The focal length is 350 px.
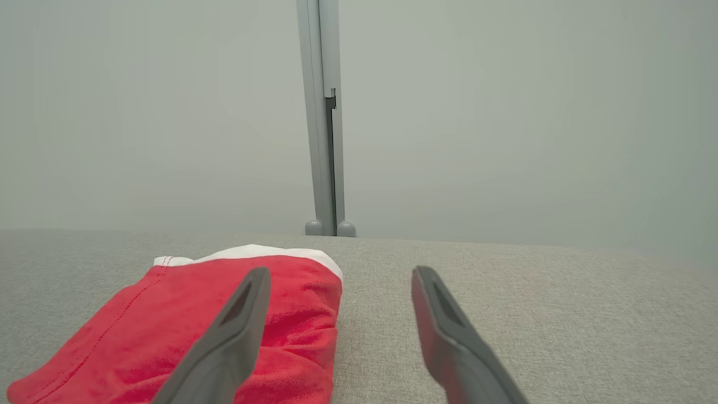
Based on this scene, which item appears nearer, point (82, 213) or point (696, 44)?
point (696, 44)

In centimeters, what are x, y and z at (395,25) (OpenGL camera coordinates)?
(5.7, 27.9, -59.8)

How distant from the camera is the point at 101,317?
0.674ft

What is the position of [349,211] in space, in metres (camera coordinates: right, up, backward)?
(-0.021, -0.020, -0.733)

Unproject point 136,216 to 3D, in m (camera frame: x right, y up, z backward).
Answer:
(-0.526, -0.032, -0.795)

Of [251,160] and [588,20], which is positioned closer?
[588,20]

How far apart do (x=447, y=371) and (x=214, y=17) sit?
0.702 m

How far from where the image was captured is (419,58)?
2.008 feet

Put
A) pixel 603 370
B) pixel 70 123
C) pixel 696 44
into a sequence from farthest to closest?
pixel 70 123 → pixel 696 44 → pixel 603 370

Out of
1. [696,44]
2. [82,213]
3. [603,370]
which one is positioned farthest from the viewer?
[82,213]

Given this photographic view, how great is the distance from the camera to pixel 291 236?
0.420 meters

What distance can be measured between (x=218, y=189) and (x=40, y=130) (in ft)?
1.384

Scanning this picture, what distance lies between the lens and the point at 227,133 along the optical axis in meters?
0.697

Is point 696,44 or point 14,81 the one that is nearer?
point 696,44

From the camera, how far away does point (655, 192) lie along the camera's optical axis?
2.118 feet

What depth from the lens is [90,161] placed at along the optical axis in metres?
0.752

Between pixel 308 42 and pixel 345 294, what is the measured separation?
48.6 centimetres

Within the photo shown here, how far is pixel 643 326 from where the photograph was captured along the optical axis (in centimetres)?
26.2

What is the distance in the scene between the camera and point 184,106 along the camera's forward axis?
685 mm

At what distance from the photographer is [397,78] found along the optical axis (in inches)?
24.70

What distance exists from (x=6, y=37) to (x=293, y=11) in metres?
0.596

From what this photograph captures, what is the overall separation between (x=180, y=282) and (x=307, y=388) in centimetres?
11.3

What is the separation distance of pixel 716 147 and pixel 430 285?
0.774 metres
